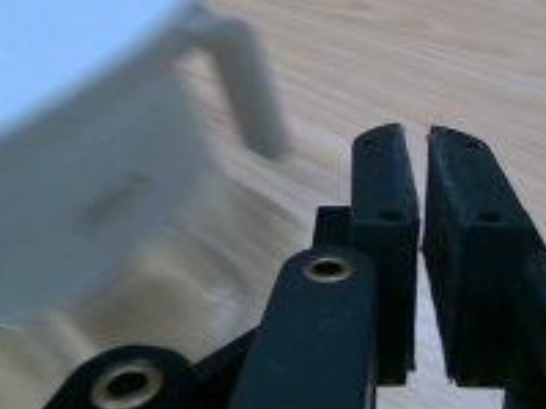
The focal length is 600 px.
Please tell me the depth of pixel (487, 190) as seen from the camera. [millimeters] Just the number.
80
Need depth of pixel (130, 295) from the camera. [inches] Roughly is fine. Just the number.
9
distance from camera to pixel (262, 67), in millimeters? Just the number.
190
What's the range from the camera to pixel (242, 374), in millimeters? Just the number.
56
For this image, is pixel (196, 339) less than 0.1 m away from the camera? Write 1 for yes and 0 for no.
0
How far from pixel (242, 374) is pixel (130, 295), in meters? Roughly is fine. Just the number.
0.18
